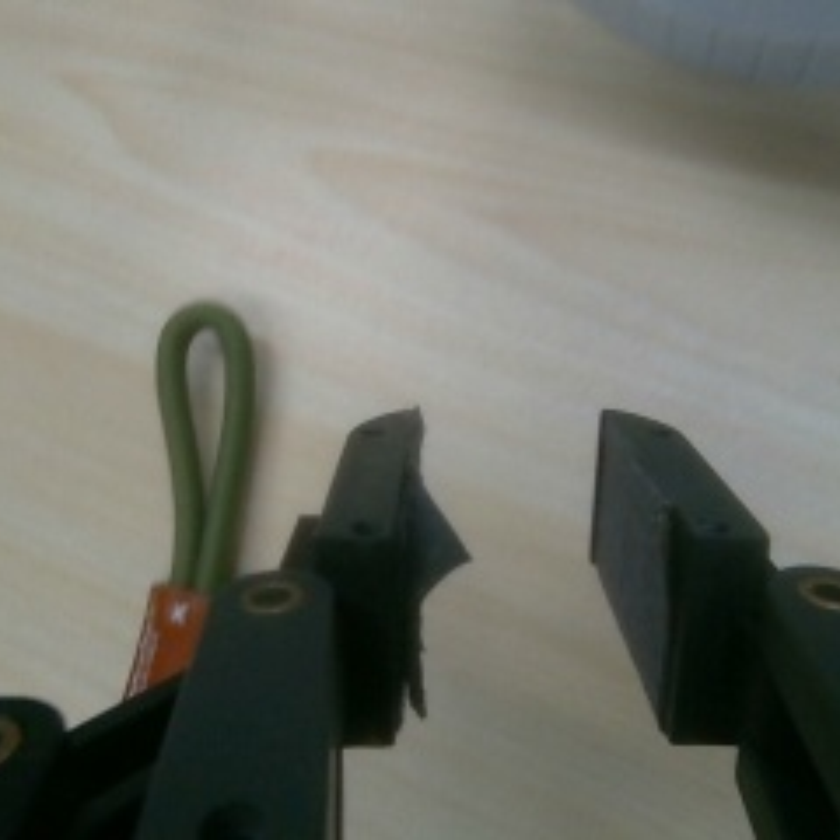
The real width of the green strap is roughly 2.0cm.
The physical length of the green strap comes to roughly 6.9cm.
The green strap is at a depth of 18.0cm.
